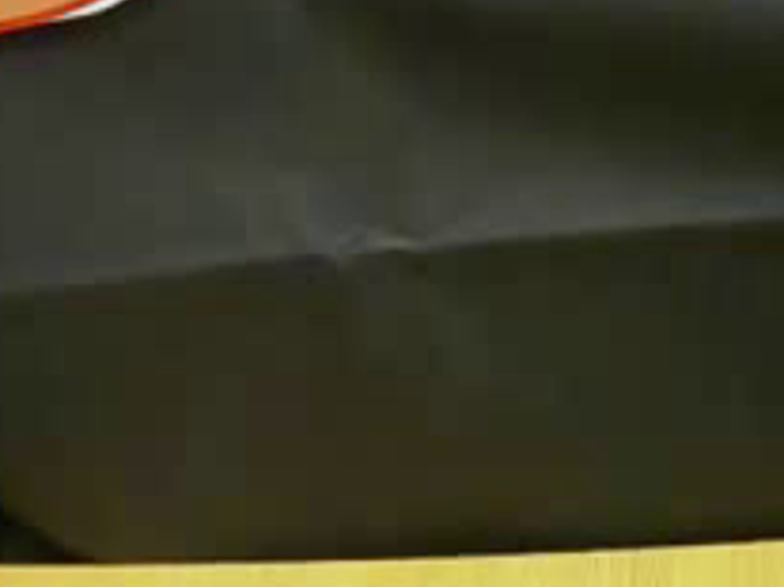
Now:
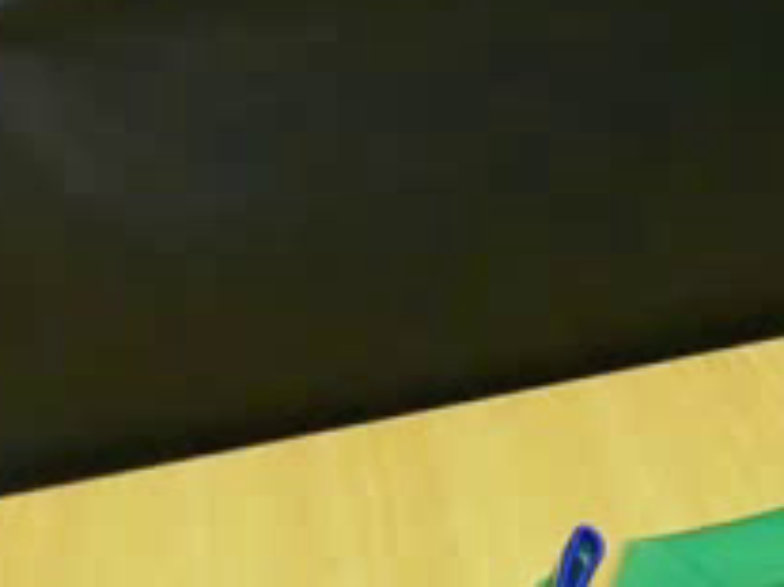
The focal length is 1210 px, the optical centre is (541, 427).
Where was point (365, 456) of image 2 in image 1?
[627, 569]
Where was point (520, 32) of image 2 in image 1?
[765, 305]
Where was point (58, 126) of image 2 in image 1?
[462, 333]
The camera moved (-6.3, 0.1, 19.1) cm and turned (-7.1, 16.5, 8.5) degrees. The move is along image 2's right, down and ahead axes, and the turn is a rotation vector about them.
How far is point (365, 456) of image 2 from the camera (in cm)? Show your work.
In image 1: (627, 569)
Lens distortion: too large to triangulate
Estimated depth ~ 38.0 cm
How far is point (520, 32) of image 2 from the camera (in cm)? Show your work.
In image 1: (765, 305)
Lens distortion: too large to triangulate
Estimated depth ~ 34.4 cm
